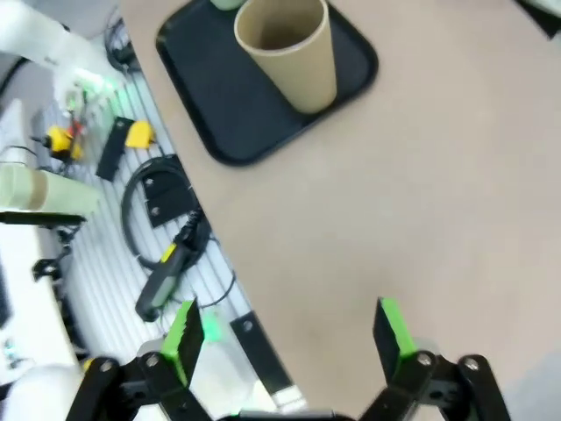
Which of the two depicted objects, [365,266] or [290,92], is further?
[365,266]

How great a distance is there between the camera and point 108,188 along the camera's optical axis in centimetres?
65.8

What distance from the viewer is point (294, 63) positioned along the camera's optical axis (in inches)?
10.21

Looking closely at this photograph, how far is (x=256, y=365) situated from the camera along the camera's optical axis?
0.529m

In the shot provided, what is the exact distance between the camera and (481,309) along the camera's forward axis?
1.065 ft

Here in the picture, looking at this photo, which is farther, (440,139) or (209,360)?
(209,360)

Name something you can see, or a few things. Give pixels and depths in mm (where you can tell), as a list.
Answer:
- tan cup (289, 47)
- tray (220, 105): 428 mm

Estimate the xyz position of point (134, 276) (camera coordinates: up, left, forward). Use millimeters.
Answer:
(-118, 314, 621)

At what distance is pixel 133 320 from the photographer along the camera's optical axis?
61.5 cm

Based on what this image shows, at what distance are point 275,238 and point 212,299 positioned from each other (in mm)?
246

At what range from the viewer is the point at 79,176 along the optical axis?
691 mm

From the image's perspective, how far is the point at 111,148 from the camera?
2.111 ft

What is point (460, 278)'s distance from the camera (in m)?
0.335

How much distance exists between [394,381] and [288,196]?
1.059ft

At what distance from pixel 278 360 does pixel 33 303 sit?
655 millimetres

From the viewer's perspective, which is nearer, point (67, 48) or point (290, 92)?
point (290, 92)

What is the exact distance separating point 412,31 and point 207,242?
0.490 meters

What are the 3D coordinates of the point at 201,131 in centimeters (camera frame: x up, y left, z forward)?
(12.5, 11.3, 42.2)
